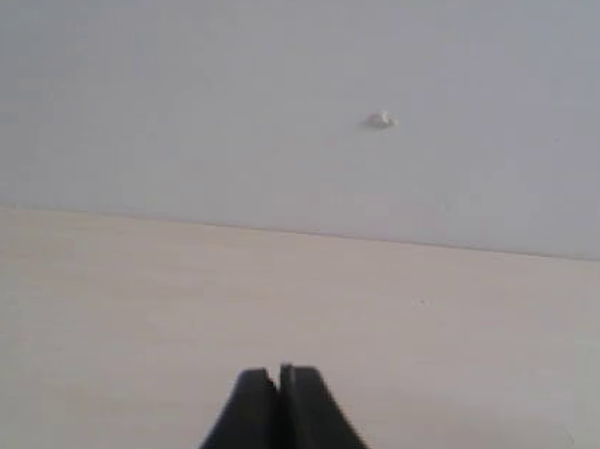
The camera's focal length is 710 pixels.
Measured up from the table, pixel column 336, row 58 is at 181 millimetres.
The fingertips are 219 millimetres off the table.
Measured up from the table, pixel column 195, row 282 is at 0 millimetres.
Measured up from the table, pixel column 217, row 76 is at 153 millimetres.
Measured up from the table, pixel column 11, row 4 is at 196 millimetres.
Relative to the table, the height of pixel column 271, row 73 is 161 millimetres.
